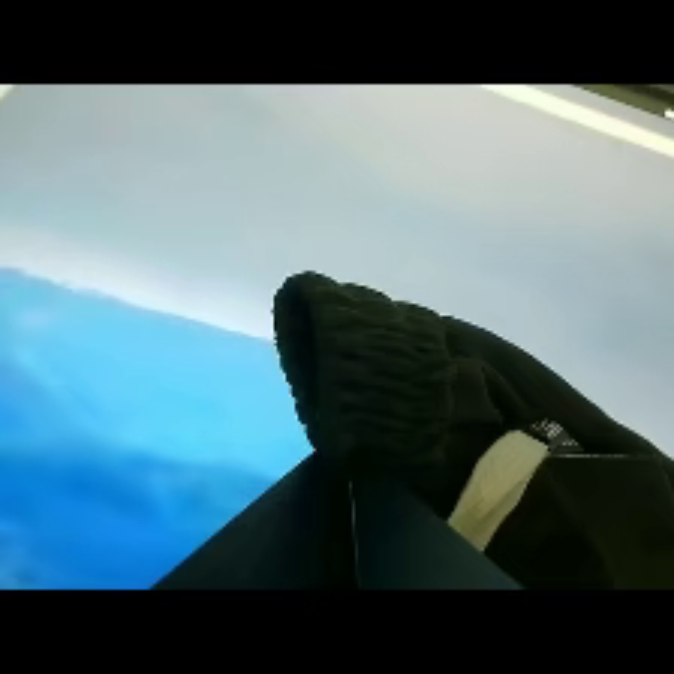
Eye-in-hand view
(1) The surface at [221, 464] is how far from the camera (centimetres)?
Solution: 33.9
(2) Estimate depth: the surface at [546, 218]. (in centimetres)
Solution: 47.2
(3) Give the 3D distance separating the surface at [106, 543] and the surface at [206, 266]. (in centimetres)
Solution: 16.7
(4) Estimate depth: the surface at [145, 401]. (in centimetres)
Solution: 35.4
